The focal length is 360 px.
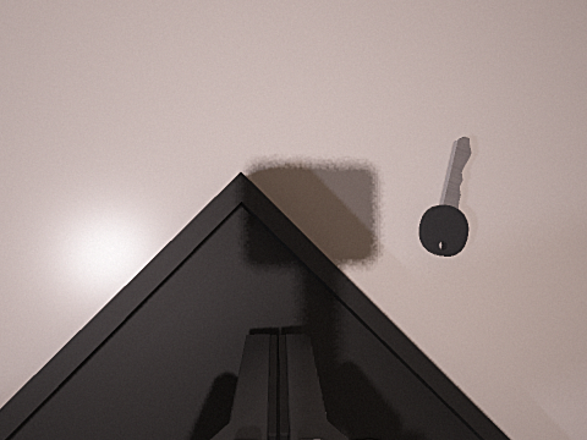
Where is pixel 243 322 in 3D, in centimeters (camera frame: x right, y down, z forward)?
(-1.9, 4.0, 14.1)

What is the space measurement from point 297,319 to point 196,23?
12.5 cm

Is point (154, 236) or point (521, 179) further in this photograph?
point (521, 179)

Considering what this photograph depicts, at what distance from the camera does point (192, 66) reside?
0.14 meters

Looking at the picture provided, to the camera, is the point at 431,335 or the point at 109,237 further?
the point at 431,335

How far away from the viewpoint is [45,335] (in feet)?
0.42

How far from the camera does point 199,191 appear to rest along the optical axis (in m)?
0.14

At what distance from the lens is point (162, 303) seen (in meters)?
0.13

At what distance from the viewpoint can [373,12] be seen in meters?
0.17

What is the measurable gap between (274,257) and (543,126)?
0.15 meters

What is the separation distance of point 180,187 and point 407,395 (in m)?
0.13

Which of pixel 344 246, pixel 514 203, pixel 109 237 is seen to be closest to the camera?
pixel 109 237

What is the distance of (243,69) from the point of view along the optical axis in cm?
14.9

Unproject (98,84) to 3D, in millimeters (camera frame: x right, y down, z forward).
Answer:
(-73, -50, 135)

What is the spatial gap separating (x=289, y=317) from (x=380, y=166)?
7.6cm

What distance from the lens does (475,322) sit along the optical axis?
17.1 cm

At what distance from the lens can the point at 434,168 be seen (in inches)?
6.65

